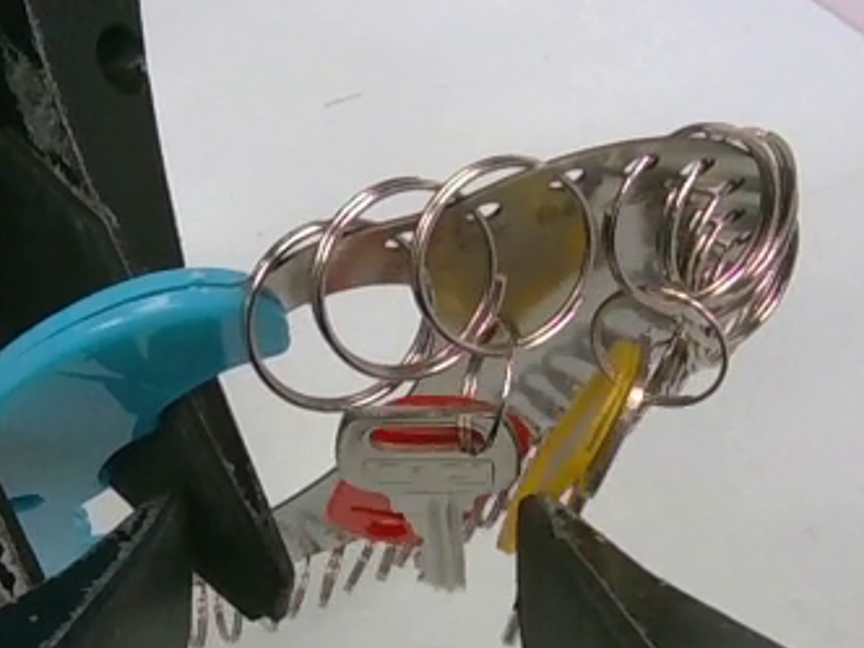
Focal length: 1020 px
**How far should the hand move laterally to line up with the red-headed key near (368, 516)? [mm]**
Right: 2 mm.

